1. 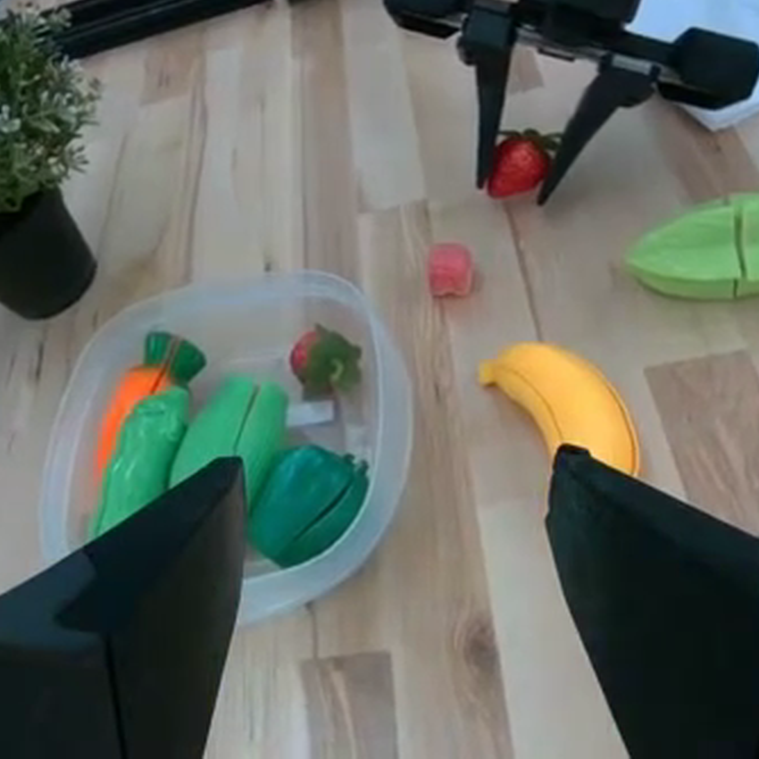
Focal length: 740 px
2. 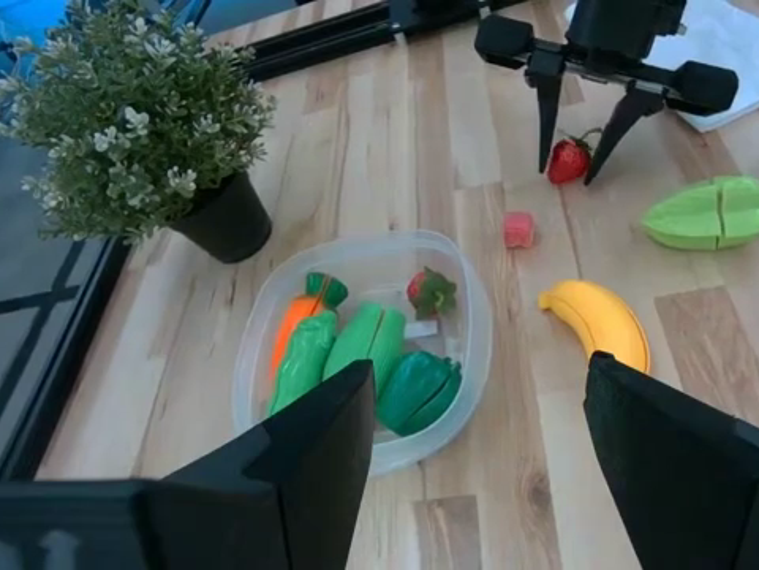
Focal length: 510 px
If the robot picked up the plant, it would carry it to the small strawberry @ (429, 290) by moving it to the right in the frame.
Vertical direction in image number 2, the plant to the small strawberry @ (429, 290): down.
